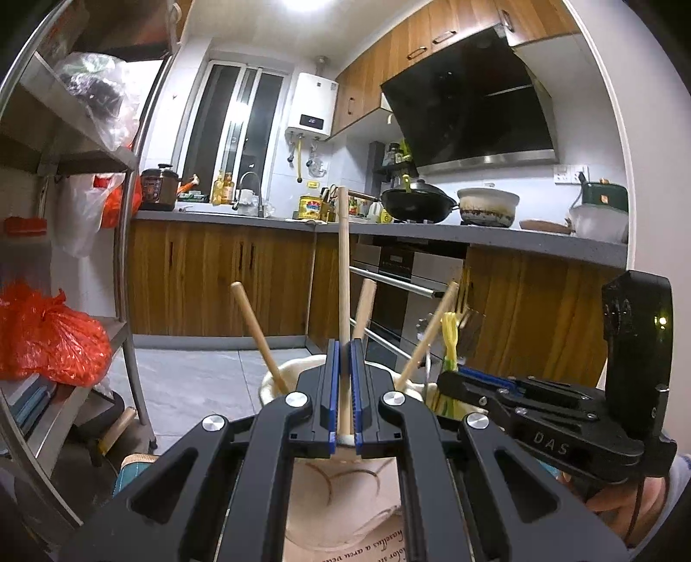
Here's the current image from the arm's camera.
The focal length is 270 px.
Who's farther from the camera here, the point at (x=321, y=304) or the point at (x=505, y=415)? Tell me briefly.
The point at (x=321, y=304), by depth.
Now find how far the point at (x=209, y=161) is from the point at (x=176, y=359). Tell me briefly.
Just about 148 centimeters.
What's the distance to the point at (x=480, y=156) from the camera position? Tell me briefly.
Depth: 106 centimeters.
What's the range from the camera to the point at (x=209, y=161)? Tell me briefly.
174 centimeters or so.
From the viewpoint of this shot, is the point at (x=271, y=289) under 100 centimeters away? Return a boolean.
false
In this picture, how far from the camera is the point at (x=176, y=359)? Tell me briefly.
Approximately 122 centimeters.
